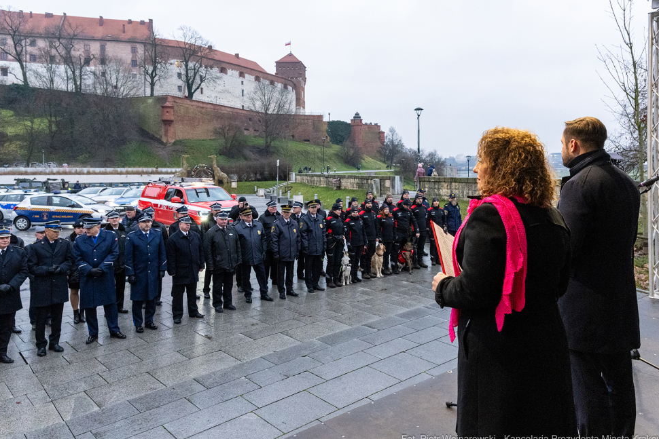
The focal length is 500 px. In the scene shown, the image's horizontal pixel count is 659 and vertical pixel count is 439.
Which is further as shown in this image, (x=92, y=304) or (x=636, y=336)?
(x=92, y=304)

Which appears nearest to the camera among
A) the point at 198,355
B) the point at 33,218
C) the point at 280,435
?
the point at 280,435

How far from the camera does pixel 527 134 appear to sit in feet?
7.41

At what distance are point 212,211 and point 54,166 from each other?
57.3 m

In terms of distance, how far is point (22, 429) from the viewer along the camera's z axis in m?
4.66

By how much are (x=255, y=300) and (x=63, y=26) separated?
82677 mm

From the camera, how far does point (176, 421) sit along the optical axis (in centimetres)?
463

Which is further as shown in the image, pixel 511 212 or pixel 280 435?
pixel 280 435

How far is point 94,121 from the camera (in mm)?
67133

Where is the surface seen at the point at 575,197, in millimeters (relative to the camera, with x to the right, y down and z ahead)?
(1472, -130, 2964)

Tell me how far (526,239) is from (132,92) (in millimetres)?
83341

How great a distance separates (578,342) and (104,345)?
637 centimetres

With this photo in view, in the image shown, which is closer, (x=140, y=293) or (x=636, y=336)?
(x=636, y=336)

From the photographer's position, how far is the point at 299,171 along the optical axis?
209 feet

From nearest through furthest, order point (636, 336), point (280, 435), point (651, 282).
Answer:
point (636, 336) < point (280, 435) < point (651, 282)

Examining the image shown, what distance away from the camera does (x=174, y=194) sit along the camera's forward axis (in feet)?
62.0

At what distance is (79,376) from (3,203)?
22824 millimetres

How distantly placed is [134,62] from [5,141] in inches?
983

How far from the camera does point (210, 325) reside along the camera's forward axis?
26.6 feet

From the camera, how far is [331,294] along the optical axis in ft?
33.7

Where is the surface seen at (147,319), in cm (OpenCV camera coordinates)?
(-293, 162, 800)

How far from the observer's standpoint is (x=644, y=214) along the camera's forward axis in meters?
15.5

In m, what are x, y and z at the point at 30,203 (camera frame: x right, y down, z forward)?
(-13.44, -0.70, 22.35)
